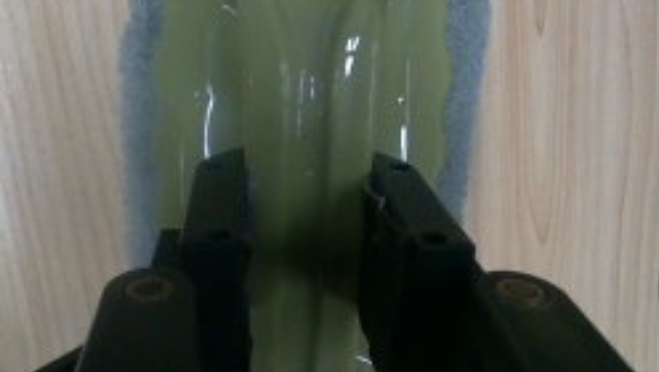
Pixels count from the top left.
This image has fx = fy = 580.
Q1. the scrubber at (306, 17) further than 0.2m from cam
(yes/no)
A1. no

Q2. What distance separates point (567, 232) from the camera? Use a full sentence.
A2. Point (567, 232) has a depth from the camera of 0.301m.

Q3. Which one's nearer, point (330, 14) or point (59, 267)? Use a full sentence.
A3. Of point (59, 267) and point (330, 14), the one nearer the lens is point (330, 14).

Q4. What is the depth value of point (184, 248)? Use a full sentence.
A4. Point (184, 248) is at a depth of 0.074m.

